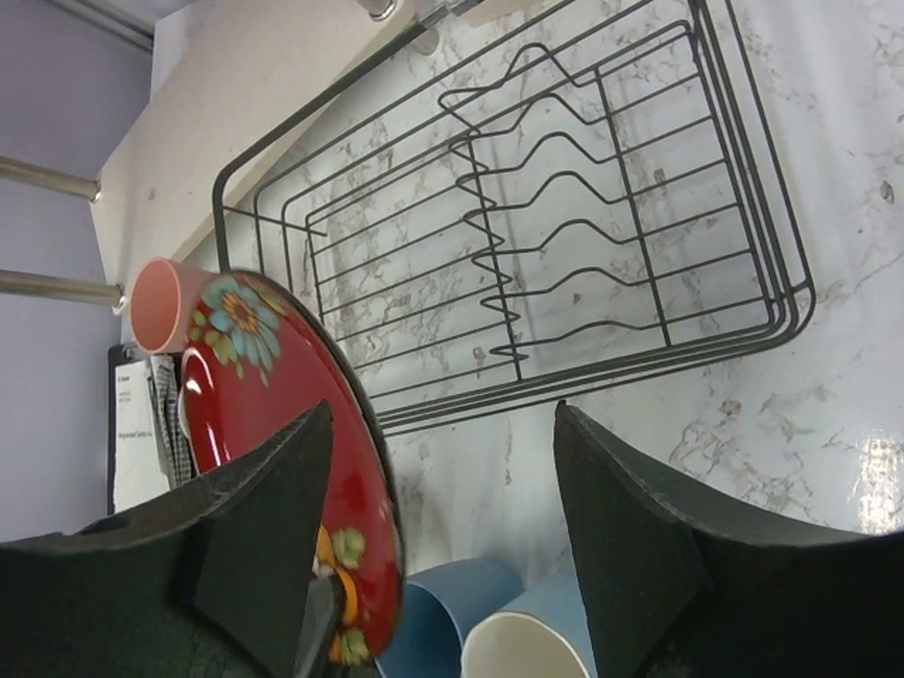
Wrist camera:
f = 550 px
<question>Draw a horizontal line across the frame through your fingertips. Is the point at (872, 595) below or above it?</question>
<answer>Below</answer>
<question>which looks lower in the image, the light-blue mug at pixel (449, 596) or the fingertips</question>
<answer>The light-blue mug at pixel (449, 596)</answer>
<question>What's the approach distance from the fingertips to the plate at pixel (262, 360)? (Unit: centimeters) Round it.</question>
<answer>Around 5 cm</answer>
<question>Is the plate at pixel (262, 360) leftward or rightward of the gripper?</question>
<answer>Left</answer>
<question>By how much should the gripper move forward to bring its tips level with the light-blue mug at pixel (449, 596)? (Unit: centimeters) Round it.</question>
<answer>Around 2 cm</answer>
